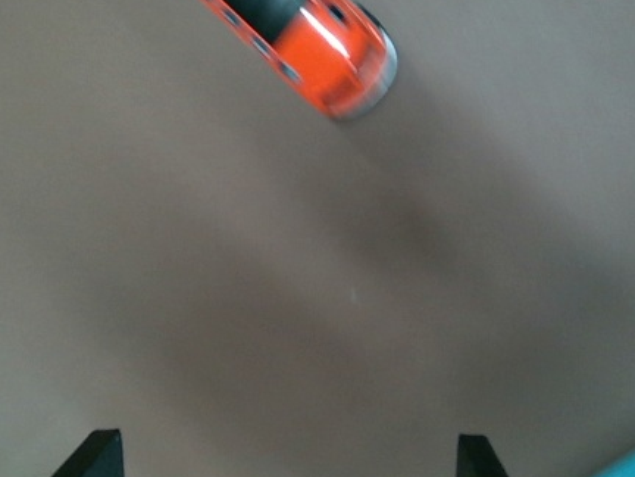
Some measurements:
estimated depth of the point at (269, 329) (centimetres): 36.3
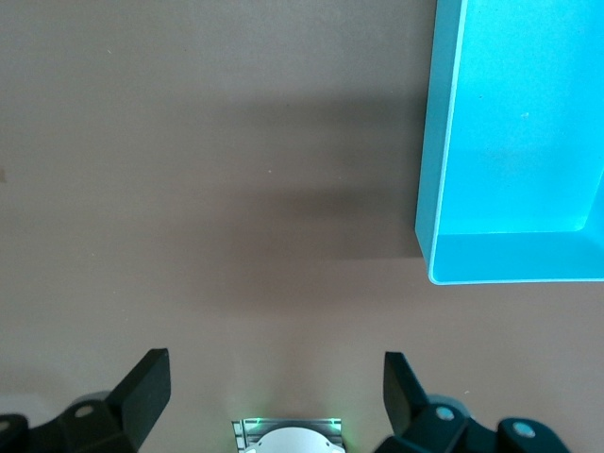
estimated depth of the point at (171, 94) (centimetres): 41.1
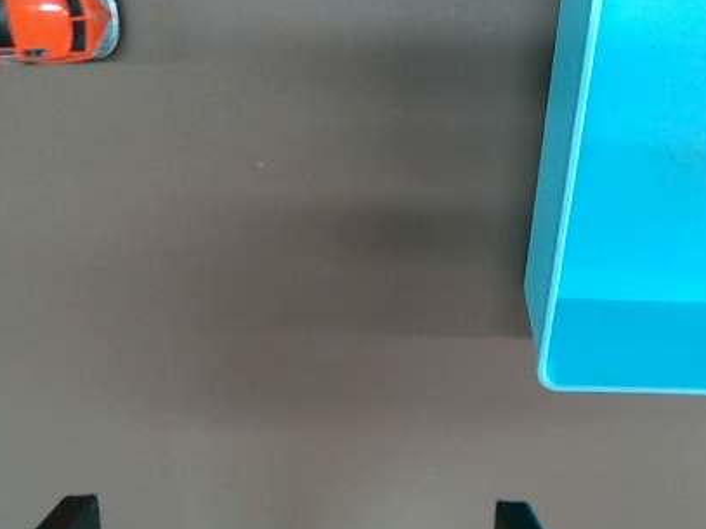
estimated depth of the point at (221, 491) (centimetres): 57.2
